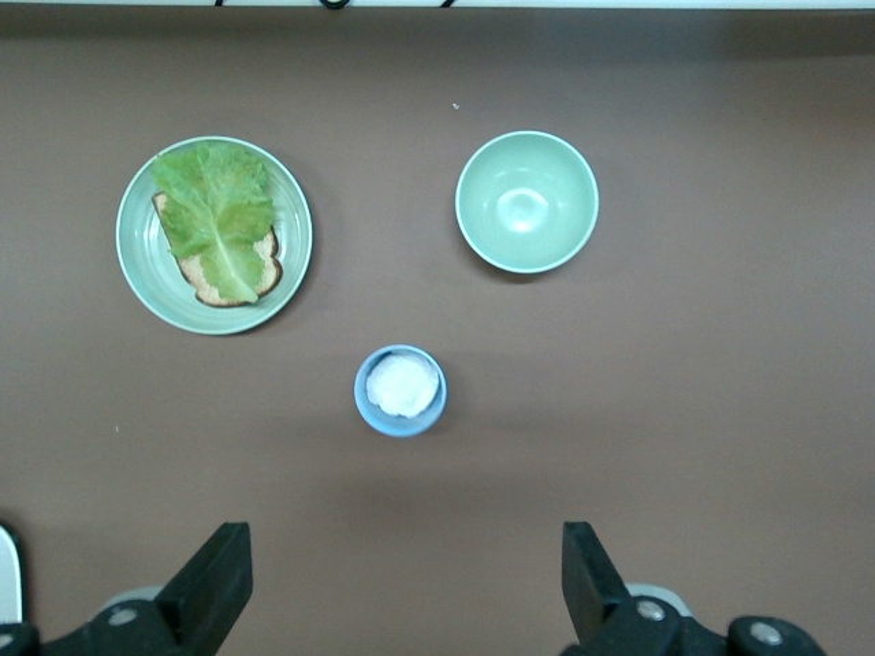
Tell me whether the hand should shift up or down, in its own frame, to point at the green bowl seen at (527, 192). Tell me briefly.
Go up.
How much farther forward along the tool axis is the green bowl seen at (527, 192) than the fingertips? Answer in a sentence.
Along where the gripper points, the separation between its tips and the green bowl seen at (527, 192) is 15.6 in.
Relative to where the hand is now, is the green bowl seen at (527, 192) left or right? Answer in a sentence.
Measured against the claw, the green bowl seen at (527, 192) lies right.
